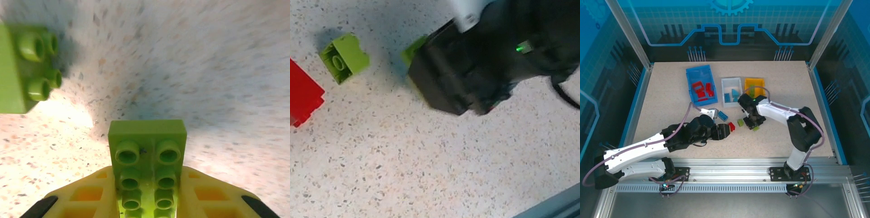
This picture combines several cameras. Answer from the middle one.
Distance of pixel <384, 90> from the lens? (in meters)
About 0.334 meters.
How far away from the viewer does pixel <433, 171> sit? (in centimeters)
About 34.4 centimeters.
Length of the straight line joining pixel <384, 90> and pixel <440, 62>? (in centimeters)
About 11.9 centimeters.
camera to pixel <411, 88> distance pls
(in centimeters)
About 35.3 centimeters.
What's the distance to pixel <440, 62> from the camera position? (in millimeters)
About 227 millimeters.
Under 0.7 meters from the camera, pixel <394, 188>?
Yes.
